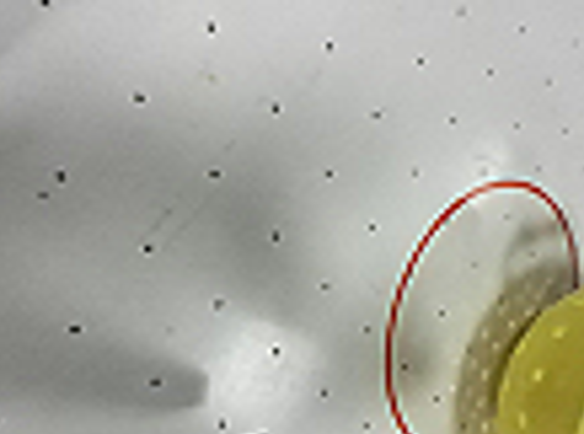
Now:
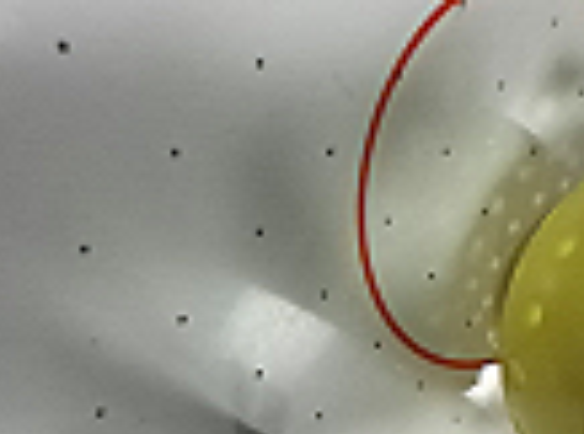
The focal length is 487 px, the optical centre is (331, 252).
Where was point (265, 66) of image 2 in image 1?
[335, 286]
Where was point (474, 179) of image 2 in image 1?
[463, 326]
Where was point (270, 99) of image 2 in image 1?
[338, 304]
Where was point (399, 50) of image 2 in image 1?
[412, 258]
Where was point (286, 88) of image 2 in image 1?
[347, 296]
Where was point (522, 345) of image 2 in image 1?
out of view
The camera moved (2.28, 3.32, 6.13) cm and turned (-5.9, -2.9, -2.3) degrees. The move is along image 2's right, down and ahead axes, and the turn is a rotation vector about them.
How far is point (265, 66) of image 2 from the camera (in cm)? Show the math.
In image 1: (335, 286)
Lens distortion: small
With the camera's turn undone = (335, 286) rotated by (5.9, 2.9, 2.3) degrees = (359, 236)
Shift in y = 236 - 66 = 170 px
Pixels from centre = 236 - 252 = -16 px
Depth = (focal length * move down - pixels from centre * move ahead) / shift = (487 * 3.32 - (-16) * 6.13) / 170 = (1616.84 - (-98.08)) / 170 = 1714.92 / 170 = 10.1 cm
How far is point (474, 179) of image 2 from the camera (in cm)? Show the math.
In image 1: (463, 326)
Lens distortion: small
With the camera's turn undone = (463, 326) rotated by (5.9, 2.9, 2.3) degrees = (486, 282)
Shift in y = 282 - 179 = 103 px
Pixels from centre = 282 - 252 = 30 px
Depth = (focal length * move down - pixels from centre * move ahead) / shift = (487 * 3.32 - 30 * 6.13) / 103 = (1616.84 - 183.9) / 103 = 1432.94 / 103 = 13.9 cm
